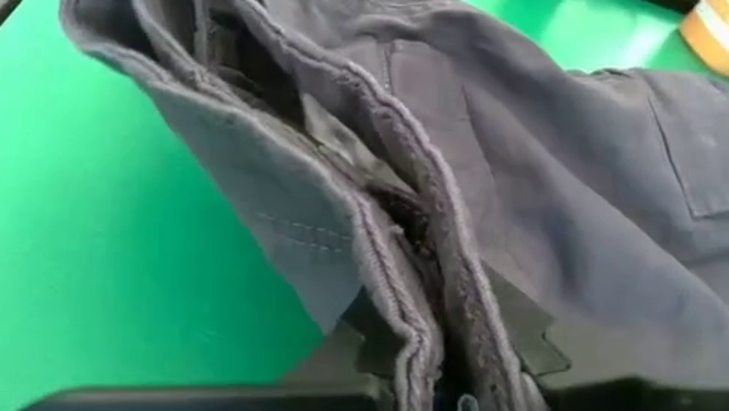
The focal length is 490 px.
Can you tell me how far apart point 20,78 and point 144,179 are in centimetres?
7.4

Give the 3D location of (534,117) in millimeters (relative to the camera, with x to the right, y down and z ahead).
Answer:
(82, -42, 233)

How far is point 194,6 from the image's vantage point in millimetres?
145

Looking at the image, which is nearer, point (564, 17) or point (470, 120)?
point (470, 120)

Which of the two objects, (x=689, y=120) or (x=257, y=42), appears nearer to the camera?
(x=257, y=42)

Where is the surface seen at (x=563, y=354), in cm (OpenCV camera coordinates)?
(2.6, 2.0, 6.4)

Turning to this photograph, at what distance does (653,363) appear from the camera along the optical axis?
0.183m

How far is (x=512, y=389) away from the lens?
2.56 inches

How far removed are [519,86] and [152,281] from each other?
0.181 meters

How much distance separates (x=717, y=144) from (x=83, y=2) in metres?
0.289

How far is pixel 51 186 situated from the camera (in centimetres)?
18.6

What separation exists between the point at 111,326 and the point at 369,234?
0.116 m

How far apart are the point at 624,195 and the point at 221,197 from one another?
18.3cm

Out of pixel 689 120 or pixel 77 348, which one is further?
pixel 689 120

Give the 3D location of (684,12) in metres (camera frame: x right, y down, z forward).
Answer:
(0.306, -0.184, 0.456)

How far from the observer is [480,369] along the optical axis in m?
0.077

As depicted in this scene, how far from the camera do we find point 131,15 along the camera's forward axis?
5.27 inches

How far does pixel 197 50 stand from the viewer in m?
0.135

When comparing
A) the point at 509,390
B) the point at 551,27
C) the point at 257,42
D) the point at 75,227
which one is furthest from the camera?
the point at 551,27

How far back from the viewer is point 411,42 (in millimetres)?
229

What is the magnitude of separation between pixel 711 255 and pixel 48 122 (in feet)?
0.990

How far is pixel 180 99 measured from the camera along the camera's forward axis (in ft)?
0.371

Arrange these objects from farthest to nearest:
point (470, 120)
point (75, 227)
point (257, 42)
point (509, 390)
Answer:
point (470, 120)
point (75, 227)
point (257, 42)
point (509, 390)
